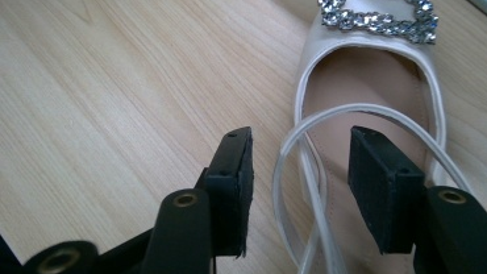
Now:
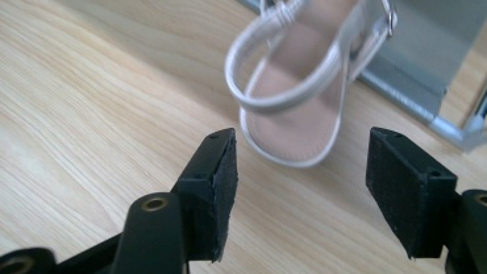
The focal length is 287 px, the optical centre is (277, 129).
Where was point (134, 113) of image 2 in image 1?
[255, 57]
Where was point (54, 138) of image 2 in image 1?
[173, 73]
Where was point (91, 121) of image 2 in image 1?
[210, 60]
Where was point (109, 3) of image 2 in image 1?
out of view
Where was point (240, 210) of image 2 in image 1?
hidden
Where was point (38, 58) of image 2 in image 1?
out of view
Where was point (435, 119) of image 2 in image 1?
out of view
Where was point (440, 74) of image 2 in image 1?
out of view
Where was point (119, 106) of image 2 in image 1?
[239, 46]
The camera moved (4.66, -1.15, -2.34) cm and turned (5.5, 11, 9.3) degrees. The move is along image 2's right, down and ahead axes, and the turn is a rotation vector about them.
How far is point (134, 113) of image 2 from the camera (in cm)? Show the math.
Same point in image 1: (255, 57)
Lens distortion: small
Corrected for the turn = (255, 57) rotated by (-5.5, -11, -9.3) degrees = (190, 93)
Disparity in x = 190 - 134 = 56 px
Pixels from centre = 190 - 277 = -87 px
Depth = (focal length * move right - pixels from centre * move ahead) / disparity = (287 * 4.66 - (-87) * (-2.34)) / 56 = (1337.42 - 203.58) / 56 = 1133.84 / 56 = 20.2 cm
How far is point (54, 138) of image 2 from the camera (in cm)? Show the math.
Same point in image 1: (173, 73)
Lens distortion: small
Corrected for the turn = (173, 73) rotated by (-5.5, -11, -9.3) degrees = (101, 121)
Disparity in x = 101 - 54 = 47 px
Pixels from centre = 101 - 277 = -176 px
Depth = (focal length * move right - pixels from centre * move ahead) / disparity = (287 * 4.66 - (-176) * (-2.34)) / 47 = (1337.42 - 411.84) / 47 = 925.58 / 47 = 19.7 cm
